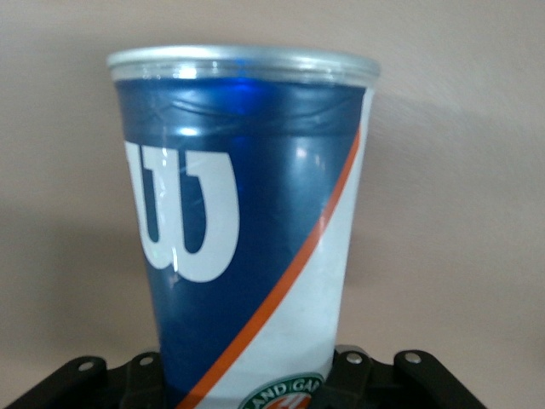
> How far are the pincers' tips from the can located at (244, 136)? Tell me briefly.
The gap from the gripper tips to the can located at (244, 136) is around 115 millimetres.
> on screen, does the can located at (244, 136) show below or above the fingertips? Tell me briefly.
The can located at (244, 136) appears above the fingertips in the frame.
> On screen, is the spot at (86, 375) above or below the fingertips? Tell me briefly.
The spot at (86, 375) appears below the fingertips in the picture.
